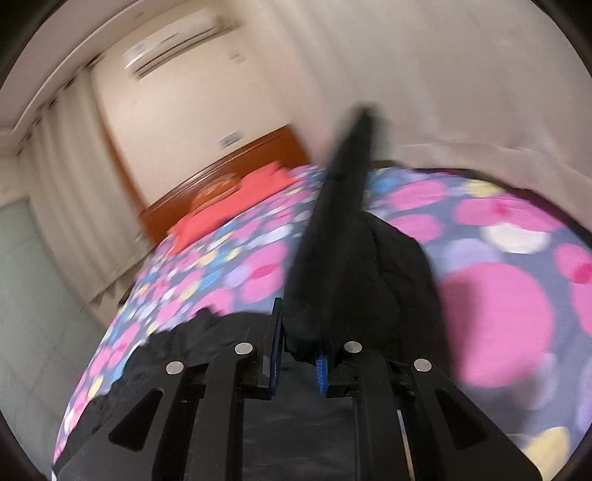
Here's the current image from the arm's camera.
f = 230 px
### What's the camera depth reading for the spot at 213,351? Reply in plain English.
That's 13.3 inches.

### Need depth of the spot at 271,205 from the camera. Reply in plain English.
That's 42.6 inches.

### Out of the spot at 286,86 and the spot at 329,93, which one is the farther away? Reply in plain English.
I'd go with the spot at 286,86.

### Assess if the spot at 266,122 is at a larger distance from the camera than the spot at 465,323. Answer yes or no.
yes

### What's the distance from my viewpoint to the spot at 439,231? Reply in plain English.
I'd estimate 13.8 inches.

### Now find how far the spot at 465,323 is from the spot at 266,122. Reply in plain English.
Straight line: 73.3 inches.

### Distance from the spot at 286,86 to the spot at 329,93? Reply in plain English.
roughly 26.0 inches

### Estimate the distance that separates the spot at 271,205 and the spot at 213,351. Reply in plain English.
Just about 33.0 inches.

